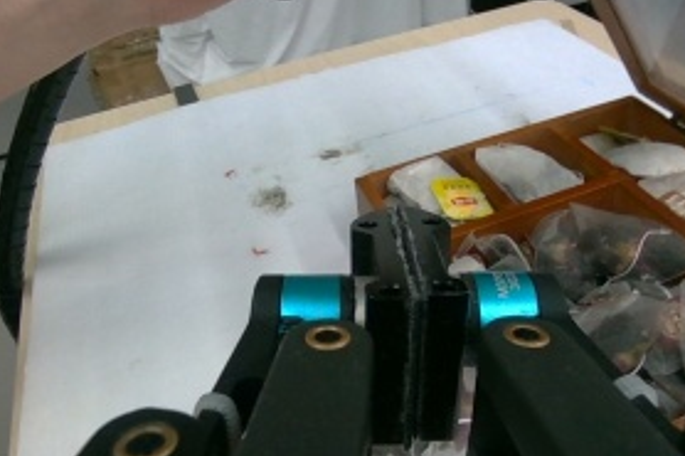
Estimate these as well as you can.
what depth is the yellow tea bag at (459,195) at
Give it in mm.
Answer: 287 millimetres
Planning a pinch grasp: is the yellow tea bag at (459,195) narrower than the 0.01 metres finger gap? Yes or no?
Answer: no
